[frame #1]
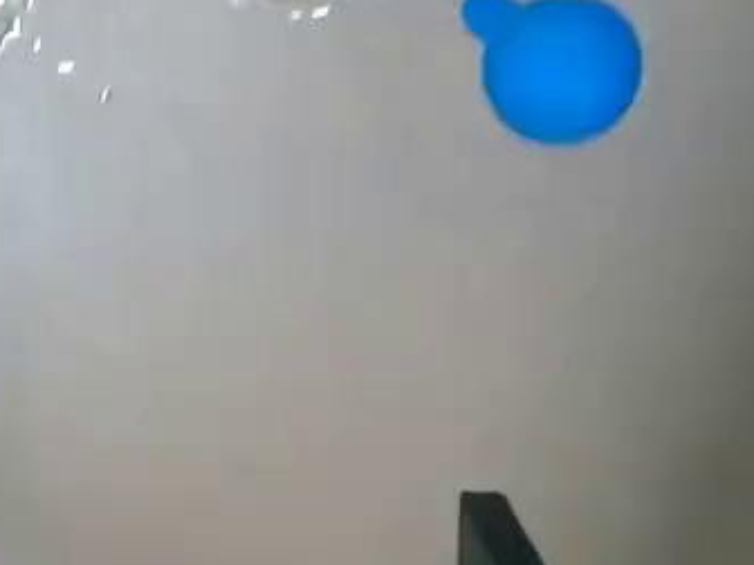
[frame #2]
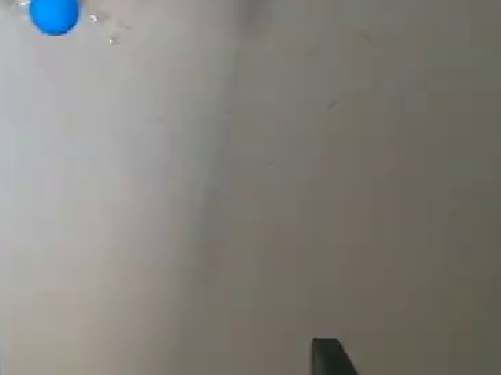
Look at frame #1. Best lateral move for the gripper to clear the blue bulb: left.
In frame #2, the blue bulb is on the left.
